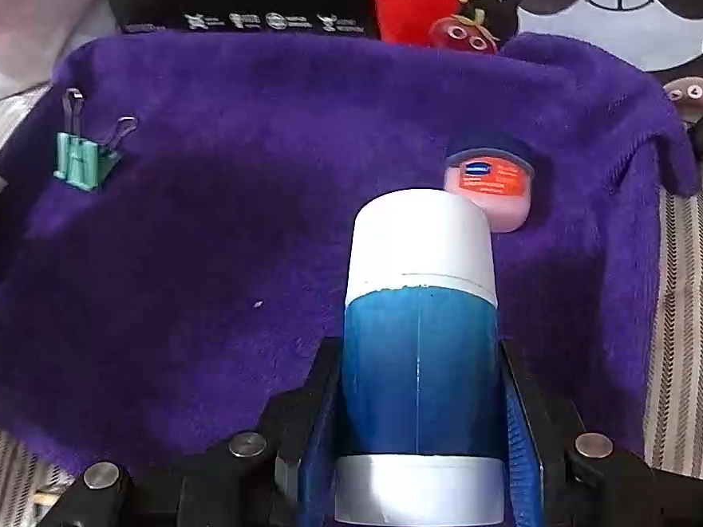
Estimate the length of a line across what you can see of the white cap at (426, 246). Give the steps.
Actual size ≈ 3.3 cm
Opposite edges: (352, 248), (491, 246)
Size in the image = √((491 - 352)² + (248 - 246)²) = 139 px
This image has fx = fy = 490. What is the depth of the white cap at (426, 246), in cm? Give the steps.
Depth = focal length × actual size / size in the image = 490 × 3.3 / 139 = 11.6 cm
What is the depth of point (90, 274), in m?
0.19
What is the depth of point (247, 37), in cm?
22.7
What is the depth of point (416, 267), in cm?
10.4
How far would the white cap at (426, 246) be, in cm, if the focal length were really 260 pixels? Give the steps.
Depth = focal length × actual size / size in the image = 260 × 3.3 / 139 = 6.2 cm
